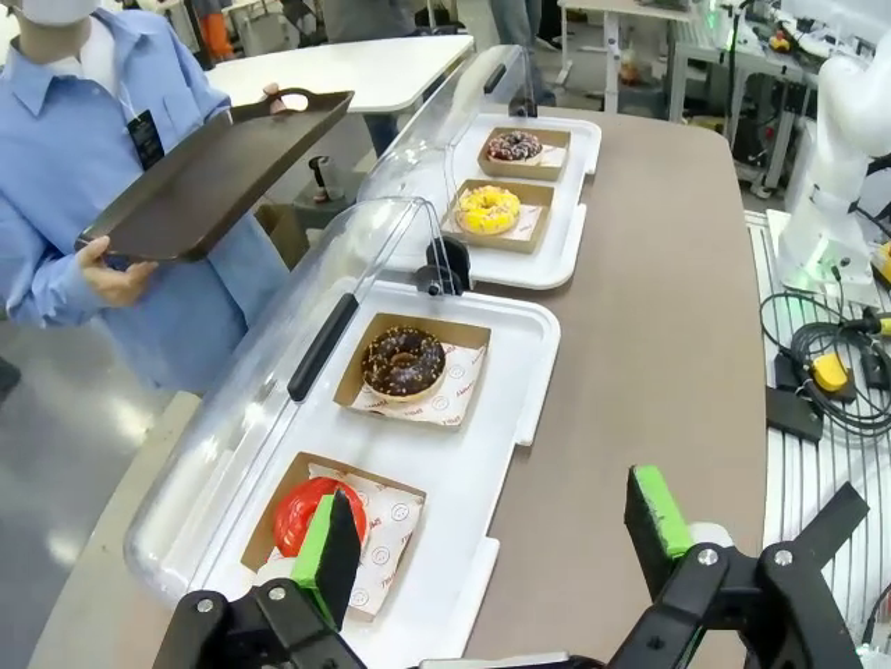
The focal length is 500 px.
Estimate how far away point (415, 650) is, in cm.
38.0
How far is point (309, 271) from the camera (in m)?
0.432
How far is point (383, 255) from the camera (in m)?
0.428
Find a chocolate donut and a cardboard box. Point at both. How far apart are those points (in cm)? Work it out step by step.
Chocolate donut: at (404, 363), depth: about 54.1 cm
Cardboard box: at (552, 138), depth: about 83.8 cm
Difference across the image: about 45.1 cm
Depth difference = 83.8 - 54.1 = 29.7 cm
Straight-line distance = sqrt(difference across the image^2 + depth difference^2) = sqrt(45.1^2 + 29.7^2) = 54.0 cm
